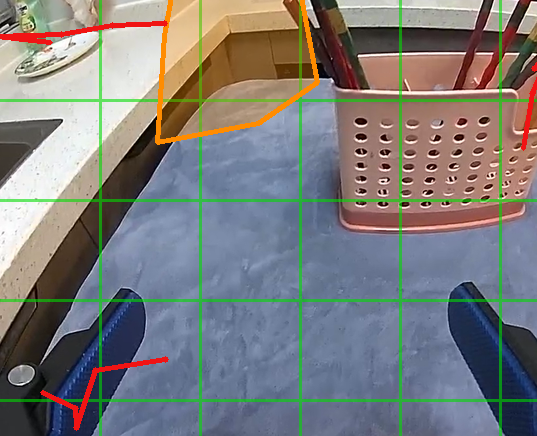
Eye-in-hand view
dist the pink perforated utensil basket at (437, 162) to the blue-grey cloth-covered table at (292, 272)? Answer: 15.0 centimetres
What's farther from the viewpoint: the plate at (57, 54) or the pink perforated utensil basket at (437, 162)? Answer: the plate
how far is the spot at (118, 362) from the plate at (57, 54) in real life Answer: 83.3 centimetres
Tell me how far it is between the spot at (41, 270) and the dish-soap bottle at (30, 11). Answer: 74.8 centimetres
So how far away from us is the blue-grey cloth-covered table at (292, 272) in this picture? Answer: 34.0 centimetres
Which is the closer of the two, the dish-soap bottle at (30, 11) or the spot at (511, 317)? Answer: the spot at (511, 317)
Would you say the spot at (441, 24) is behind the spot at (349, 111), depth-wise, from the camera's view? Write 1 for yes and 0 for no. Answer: 1
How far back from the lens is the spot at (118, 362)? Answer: 9.8 centimetres
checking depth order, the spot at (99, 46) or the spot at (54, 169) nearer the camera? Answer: the spot at (54, 169)
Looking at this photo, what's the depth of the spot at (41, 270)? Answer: 35.7 centimetres
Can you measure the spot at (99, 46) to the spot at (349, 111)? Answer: 65.4 centimetres
